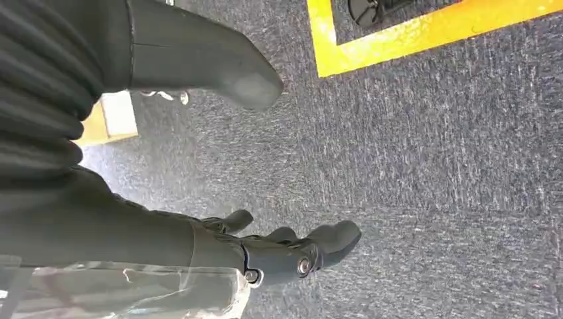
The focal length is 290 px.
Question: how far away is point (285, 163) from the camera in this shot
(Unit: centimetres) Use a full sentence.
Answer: The camera is separated from point (285, 163) by 81.5 centimetres.

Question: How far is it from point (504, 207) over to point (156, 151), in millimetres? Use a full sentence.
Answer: The segment joining point (504, 207) and point (156, 151) has a length of 1263 millimetres.

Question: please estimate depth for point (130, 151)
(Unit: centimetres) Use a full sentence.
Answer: Relative to the camera, point (130, 151) sits at a depth of 148.3 centimetres.

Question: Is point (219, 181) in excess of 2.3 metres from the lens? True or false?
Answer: False

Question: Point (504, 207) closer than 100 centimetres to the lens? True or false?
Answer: True

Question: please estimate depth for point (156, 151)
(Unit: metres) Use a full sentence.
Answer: Point (156, 151) sits 1.306 metres from the camera.

